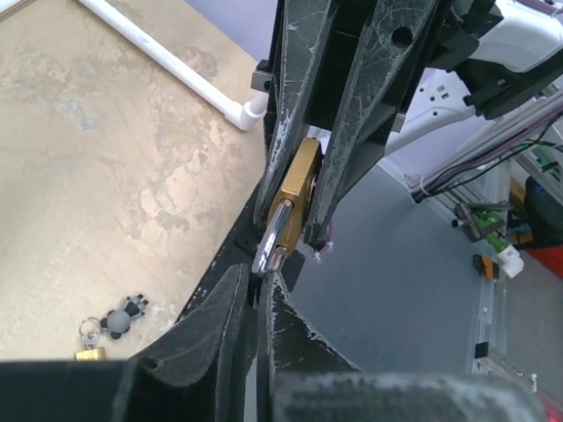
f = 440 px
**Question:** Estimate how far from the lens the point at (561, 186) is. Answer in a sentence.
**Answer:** From the viewpoint of this photo, the point at (561, 186) is 126.5 centimeters away.

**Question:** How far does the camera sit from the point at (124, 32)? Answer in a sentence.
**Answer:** Measured from the camera, the point at (124, 32) is 67.9 centimeters away.

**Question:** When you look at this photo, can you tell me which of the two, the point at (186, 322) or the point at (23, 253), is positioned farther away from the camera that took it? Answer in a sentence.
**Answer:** Of the point at (186, 322) and the point at (23, 253), the one farther from the camera is the point at (23, 253).

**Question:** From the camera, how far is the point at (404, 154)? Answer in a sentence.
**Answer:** Seen from the camera, the point at (404, 154) lies at a depth of 89.9 centimeters.

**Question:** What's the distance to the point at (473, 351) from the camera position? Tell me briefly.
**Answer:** The point at (473, 351) sits 82.0 centimeters from the camera.

